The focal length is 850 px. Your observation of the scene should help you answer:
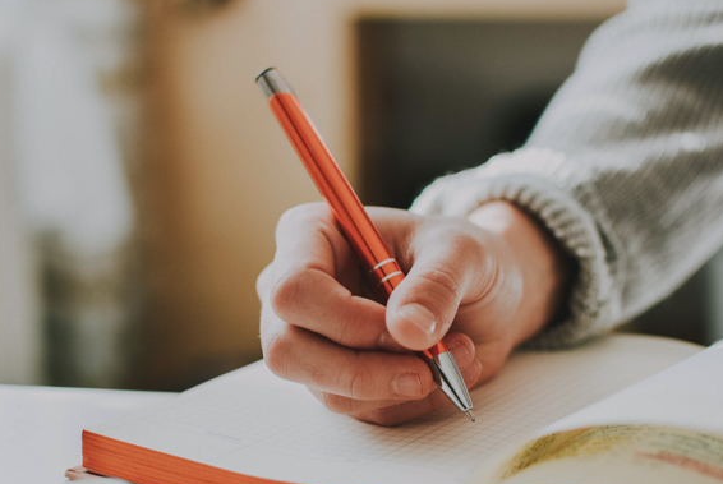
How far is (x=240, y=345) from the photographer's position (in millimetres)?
1693

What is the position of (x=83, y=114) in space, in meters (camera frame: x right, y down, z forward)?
(-0.46, -0.21, 1.39)

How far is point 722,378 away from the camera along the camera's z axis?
37 centimetres

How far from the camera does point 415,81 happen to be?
179 cm

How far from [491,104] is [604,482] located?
1.56m

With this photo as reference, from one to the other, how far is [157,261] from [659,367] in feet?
4.20

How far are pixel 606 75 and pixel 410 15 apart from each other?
34.1 inches

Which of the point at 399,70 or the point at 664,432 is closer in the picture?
the point at 664,432

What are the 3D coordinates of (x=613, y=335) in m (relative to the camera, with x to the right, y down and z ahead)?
(0.16, 0.06, 0.55)

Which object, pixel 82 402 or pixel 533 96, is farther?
pixel 533 96

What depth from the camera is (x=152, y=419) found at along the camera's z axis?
1.27ft

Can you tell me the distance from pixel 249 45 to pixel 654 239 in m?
1.14

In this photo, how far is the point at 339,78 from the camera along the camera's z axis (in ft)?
5.06

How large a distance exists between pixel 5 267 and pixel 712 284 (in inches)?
46.0

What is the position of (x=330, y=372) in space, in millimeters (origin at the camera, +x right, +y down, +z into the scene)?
(-14, 58, 377)

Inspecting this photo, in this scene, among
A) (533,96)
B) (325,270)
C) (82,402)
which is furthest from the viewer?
(533,96)

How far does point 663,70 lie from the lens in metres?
0.64

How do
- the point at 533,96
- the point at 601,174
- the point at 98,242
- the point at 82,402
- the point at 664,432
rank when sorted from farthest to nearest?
the point at 533,96
the point at 98,242
the point at 601,174
the point at 82,402
the point at 664,432

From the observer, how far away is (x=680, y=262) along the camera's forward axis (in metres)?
0.63

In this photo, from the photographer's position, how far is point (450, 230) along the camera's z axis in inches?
16.8

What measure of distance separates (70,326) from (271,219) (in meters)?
0.43

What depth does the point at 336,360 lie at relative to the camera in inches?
14.8
